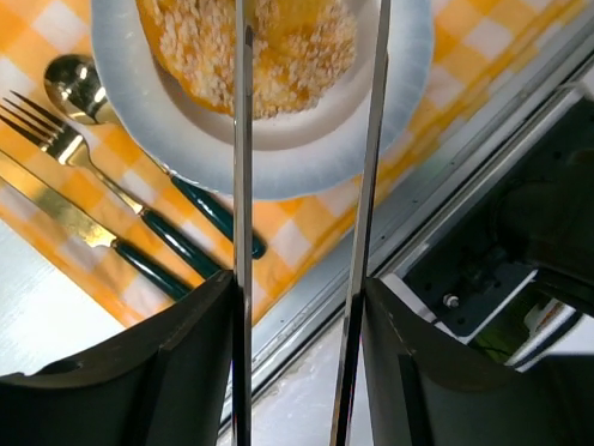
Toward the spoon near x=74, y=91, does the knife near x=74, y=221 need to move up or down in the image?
up
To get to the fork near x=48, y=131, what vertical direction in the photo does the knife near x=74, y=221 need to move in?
up
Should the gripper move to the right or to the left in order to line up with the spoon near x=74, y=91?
left
